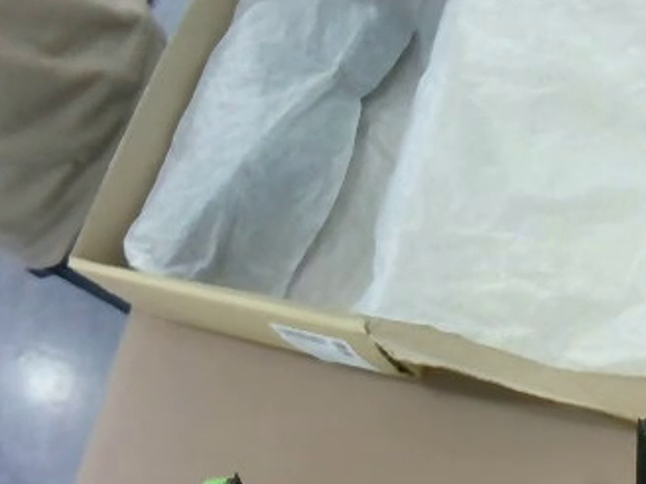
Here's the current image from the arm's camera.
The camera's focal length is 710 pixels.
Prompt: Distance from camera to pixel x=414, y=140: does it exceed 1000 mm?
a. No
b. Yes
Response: a. No

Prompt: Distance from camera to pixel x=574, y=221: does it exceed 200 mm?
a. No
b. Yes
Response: b. Yes

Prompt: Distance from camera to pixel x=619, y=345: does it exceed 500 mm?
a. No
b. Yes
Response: a. No

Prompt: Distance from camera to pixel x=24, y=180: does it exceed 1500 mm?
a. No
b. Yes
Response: a. No

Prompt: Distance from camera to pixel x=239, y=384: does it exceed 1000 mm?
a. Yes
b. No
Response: b. No

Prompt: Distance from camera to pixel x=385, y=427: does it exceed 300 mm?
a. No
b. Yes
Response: b. Yes

